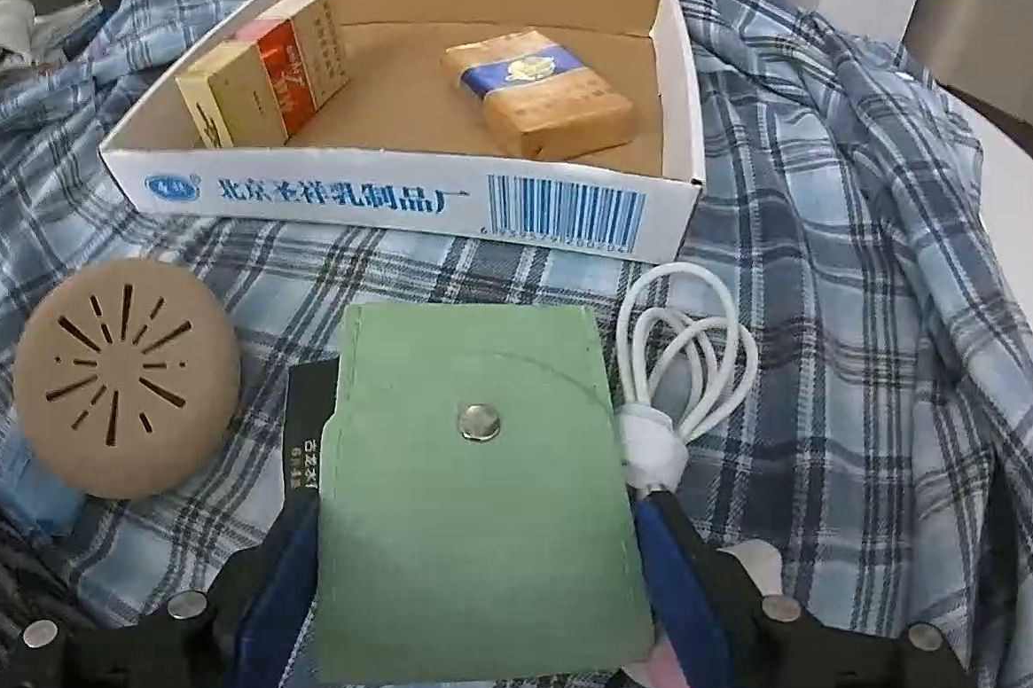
The green pouch at pixel (x=466, y=559) and the plaid cloth at pixel (x=900, y=442) sit about 15 cm from each other.
In reality, the green pouch is 7 cm wide.
